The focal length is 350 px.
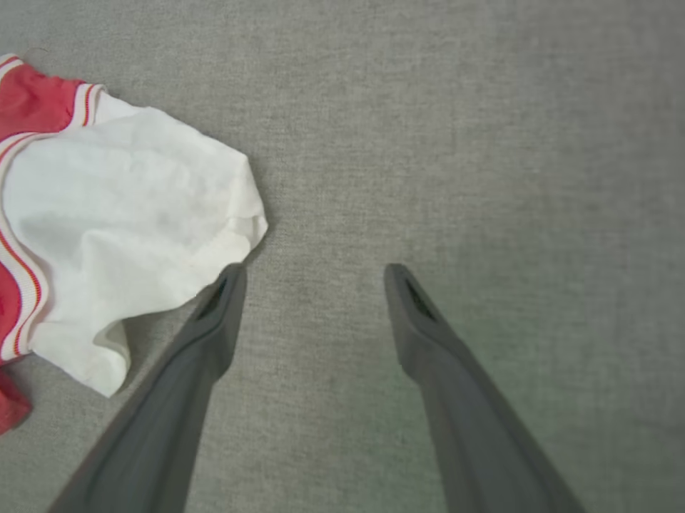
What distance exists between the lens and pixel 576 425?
0.381 feet

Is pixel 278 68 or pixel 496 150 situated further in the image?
pixel 278 68

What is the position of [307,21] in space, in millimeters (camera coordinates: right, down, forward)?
(-16, -109, 156)

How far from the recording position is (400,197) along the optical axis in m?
0.134

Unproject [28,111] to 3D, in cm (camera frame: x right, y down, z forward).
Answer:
(-17.0, -7.9, 16.7)

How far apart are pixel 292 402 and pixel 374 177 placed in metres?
0.092

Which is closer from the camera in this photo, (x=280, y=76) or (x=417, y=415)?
(x=417, y=415)

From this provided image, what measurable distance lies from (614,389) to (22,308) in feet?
0.796

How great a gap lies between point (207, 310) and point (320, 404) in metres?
0.066

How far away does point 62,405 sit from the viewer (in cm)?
14.9

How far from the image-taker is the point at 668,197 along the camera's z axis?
12.2 cm

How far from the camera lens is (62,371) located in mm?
151

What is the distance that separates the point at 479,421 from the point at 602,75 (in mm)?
136

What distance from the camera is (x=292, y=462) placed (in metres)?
0.129

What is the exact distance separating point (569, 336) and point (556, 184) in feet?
0.170

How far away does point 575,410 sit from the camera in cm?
11.7

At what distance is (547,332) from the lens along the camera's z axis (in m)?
0.121

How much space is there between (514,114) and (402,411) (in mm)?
116

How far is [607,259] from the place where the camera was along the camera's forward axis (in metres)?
0.121

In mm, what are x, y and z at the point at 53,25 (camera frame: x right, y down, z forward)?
(-181, -146, 192)
